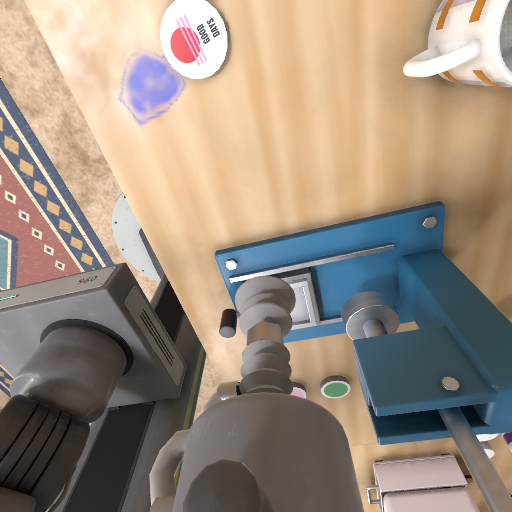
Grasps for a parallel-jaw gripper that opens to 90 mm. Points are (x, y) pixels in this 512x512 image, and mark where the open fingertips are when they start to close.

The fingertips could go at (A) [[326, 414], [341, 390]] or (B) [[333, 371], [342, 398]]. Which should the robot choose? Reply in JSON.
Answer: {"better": "B", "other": "finger_hits_object"}

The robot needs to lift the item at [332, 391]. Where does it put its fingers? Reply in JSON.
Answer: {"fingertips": [[313, 388], [356, 382]]}

